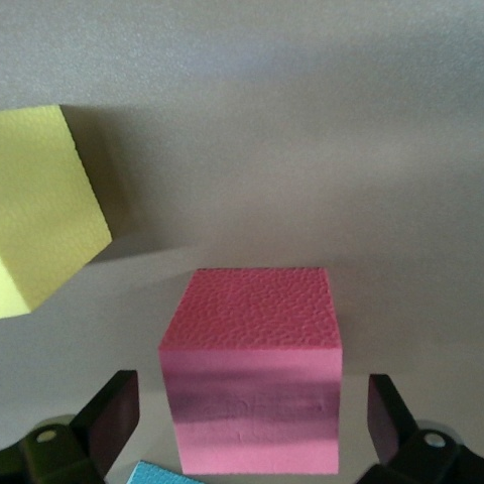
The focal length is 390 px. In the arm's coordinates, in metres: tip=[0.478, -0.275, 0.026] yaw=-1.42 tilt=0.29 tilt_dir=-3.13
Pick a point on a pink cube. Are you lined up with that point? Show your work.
Pink cube: at (251, 348)
Where the gripper would land: (253, 394)
Offset right in the image ≈ 0.003 m
Offset up in the image ≈ 0.041 m
Image right, in the arm's axes = (cos(yaw), sin(yaw)) = (cos(-1.42), sin(-1.42)) = (0.150, -0.989)
Image up, in the arm's axes = (-sin(yaw), cos(yaw)) = (0.989, 0.150)
Move = offset right × image right + offset up × image up = 0.003 × (0.150, -0.989) + 0.041 × (0.989, 0.150) = (0.041, 0.003) m
Goal = tip + move = (0.478, -0.275) + (0.041, 0.003) = (0.519, -0.272) m
Distance to move = √(0.041² + 0.003²) = 0.041 m
Lined up (within 0.02 m)? 0.041 ≥ 0.02, so no
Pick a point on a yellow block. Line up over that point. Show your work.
Yellow block: at (29, 224)
Where the gripper would land: (253, 394)
Offset right in the image ≈ -0.070 m
Offset up in the image ≈ 0.079 m
Image right, in the arm's axes = (cos(yaw), sin(yaw)) = (cos(-1.42), sin(-1.42)) = (0.150, -0.989)
Image up, in the arm's axes = (-sin(yaw), cos(yaw)) = (0.989, 0.150)
Move = offset right × image right + offset up × image up = -0.070 × (0.150, -0.989) + 0.079 × (0.989, 0.150) = (0.068, 0.081) m
Goal = tip + move = (0.478, -0.275) + (0.068, 0.081) = (0.546, -0.194) m
Distance to move = √(0.068² + 0.081²) = 0.106 m
Lined up before the move (within 0.02 m)? 0.106 ≥ 0.02, so no
